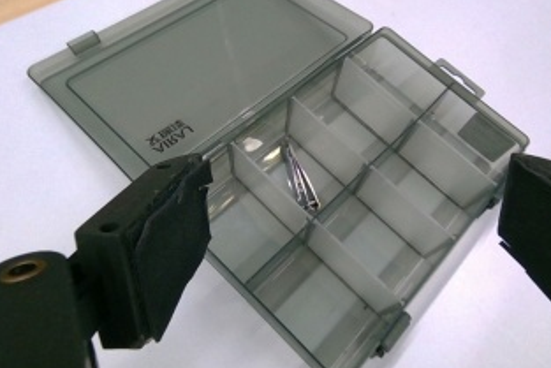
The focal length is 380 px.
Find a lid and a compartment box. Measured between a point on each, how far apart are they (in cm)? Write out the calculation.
Lid: at (161, 81), depth: about 25.2 cm
Compartment box: at (247, 73), depth: about 27.0 cm
Offset across the image: about 5.4 cm
Depth offset = 27.0 - 25.2 = 1.8 cm
Total distance = sqrt(offset across the image^2 + depth offset^2) = sqrt(5.4^2 + 1.8^2) = 5.7 cm
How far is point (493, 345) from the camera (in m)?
0.230
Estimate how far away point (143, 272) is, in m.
0.071
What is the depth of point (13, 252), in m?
0.202
